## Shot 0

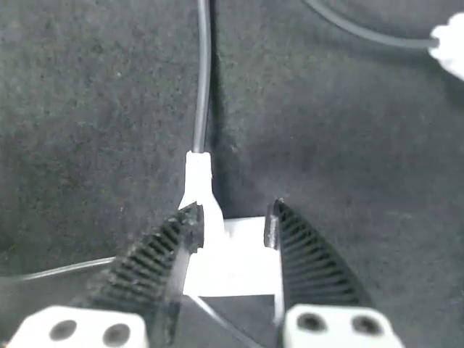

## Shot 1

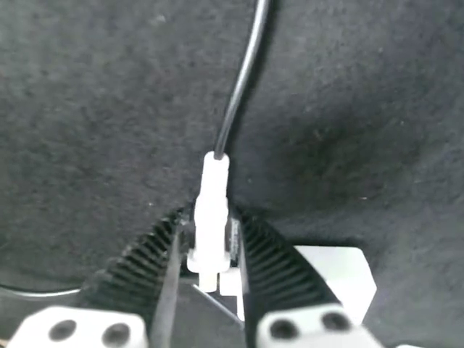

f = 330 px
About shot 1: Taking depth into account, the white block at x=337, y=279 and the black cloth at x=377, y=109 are 2 in apart.
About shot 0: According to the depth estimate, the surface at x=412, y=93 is 5 in from the camera.
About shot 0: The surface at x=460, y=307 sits 7 in from the camera.
